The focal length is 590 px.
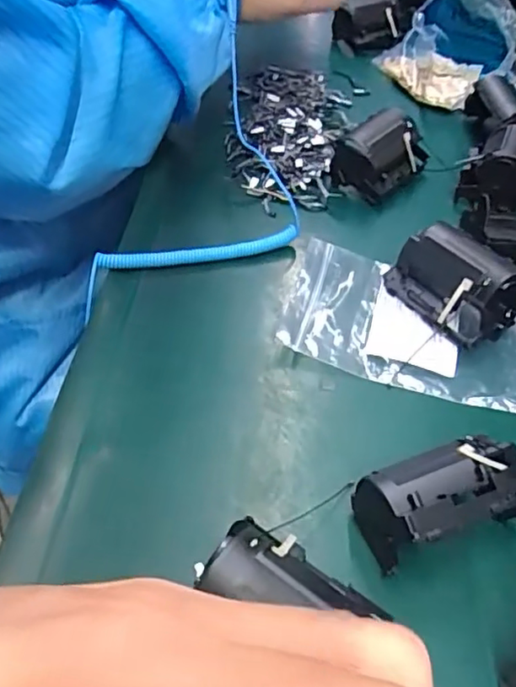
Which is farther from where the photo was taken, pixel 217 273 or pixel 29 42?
pixel 217 273

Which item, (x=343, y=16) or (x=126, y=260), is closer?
(x=126, y=260)

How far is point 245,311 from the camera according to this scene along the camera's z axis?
1.153 ft

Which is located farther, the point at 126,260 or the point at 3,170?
the point at 126,260

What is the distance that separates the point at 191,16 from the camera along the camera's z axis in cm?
39.5

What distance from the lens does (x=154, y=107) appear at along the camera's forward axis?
0.412 metres

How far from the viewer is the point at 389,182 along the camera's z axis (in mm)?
429

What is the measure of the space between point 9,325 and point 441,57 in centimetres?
46.9

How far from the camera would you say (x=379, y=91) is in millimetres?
562

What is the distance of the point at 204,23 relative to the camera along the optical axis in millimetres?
398

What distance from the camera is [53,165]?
33.7cm

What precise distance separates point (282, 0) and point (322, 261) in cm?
22.6

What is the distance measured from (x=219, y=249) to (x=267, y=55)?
349mm

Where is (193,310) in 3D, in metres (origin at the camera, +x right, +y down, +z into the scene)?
(-0.038, -0.020, 0.353)

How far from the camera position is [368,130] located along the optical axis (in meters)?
0.426

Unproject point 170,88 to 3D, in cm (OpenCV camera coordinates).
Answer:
(-6.0, -17.7, 41.1)

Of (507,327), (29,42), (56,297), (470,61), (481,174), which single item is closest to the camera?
(29,42)

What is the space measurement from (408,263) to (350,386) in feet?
0.303

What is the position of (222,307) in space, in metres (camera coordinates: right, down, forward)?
(-0.021, -0.022, 0.354)

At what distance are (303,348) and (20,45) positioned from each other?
21.3 cm

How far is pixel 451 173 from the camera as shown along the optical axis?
1.475ft

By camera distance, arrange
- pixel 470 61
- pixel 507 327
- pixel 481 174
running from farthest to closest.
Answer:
pixel 470 61
pixel 481 174
pixel 507 327

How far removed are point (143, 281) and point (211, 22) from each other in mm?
187
